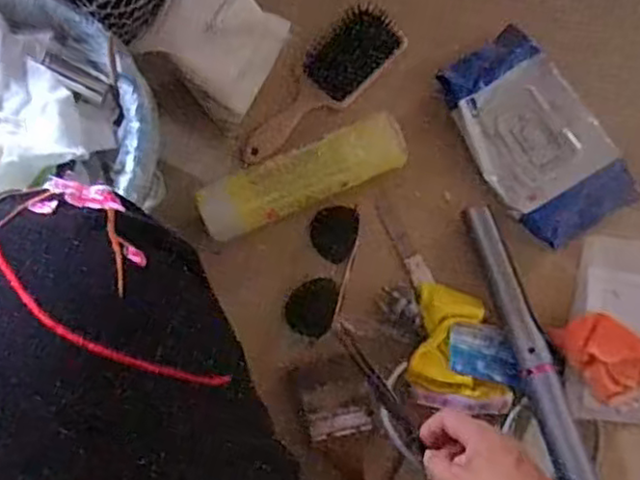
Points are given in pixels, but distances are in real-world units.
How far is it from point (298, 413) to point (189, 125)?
29.5 cm

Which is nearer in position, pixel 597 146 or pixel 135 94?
pixel 135 94

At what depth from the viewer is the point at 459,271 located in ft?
2.230

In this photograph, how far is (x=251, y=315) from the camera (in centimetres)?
67.4

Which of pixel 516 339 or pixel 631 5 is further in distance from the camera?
pixel 631 5

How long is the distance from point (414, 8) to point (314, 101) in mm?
168

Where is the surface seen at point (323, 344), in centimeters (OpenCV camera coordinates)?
(0.1, 10.0, 65.7)

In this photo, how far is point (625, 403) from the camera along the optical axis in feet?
2.185

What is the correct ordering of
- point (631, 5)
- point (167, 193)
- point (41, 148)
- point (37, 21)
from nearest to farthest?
point (41, 148)
point (37, 21)
point (167, 193)
point (631, 5)

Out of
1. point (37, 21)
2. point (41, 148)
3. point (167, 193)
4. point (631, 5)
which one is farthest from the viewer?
point (631, 5)

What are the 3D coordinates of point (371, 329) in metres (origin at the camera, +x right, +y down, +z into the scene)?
(0.047, 0.084, 0.651)

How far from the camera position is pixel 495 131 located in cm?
70.2

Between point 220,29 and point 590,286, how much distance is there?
43.5 centimetres

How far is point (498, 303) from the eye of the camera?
25.97 inches

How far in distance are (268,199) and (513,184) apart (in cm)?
24.8

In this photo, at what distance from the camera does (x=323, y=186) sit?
662mm

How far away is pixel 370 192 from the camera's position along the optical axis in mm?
679

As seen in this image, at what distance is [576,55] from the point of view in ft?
2.483

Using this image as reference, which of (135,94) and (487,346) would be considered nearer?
(135,94)

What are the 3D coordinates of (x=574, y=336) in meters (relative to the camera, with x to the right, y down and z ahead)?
(0.236, 0.090, 0.664)

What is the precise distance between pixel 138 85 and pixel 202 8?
0.157m

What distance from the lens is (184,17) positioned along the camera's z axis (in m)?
0.593

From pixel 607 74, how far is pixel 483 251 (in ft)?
0.819
